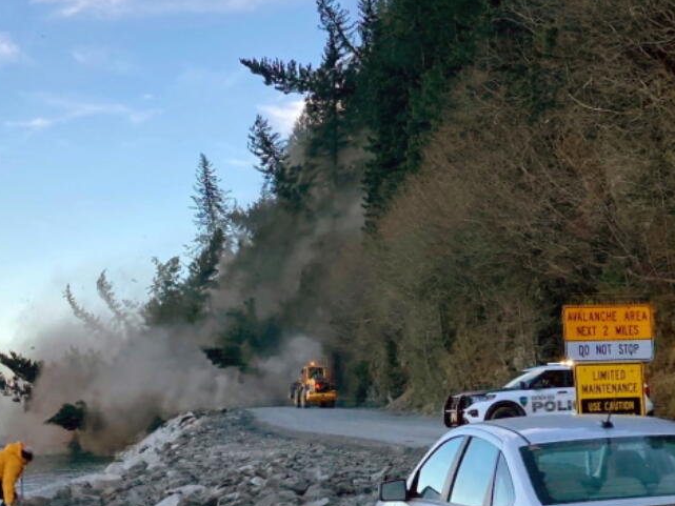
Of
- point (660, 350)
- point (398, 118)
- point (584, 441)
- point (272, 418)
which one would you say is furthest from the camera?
point (398, 118)

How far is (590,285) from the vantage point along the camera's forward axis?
112ft

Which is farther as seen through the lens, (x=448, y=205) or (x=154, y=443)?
(x=154, y=443)

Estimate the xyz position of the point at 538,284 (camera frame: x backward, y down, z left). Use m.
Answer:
(-36.79, 1.02, -6.35)

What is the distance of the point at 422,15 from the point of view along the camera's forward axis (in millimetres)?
57953

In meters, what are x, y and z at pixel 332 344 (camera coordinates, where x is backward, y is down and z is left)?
(-69.40, 5.60, 0.34)

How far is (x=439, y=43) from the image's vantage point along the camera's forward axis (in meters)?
54.8

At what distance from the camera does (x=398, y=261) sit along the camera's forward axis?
1779 inches

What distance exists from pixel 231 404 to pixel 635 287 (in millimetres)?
50827

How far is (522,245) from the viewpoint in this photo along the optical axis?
3456 cm

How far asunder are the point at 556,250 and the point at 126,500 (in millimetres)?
15952

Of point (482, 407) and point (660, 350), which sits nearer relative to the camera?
point (482, 407)

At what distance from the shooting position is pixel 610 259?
31.3m

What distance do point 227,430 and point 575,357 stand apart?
29324mm

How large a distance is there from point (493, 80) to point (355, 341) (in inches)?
880

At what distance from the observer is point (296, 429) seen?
1424 inches

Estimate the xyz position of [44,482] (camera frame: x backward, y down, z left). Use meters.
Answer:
(-39.65, 8.22, 10.46)

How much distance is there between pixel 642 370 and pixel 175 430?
41632mm

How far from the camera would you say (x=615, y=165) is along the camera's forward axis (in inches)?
1161

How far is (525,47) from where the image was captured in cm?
3992

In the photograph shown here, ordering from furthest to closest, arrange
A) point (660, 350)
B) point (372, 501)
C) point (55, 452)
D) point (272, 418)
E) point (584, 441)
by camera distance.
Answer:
point (55, 452), point (272, 418), point (660, 350), point (372, 501), point (584, 441)

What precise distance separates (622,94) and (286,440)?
13001mm

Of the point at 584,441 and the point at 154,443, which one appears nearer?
the point at 584,441
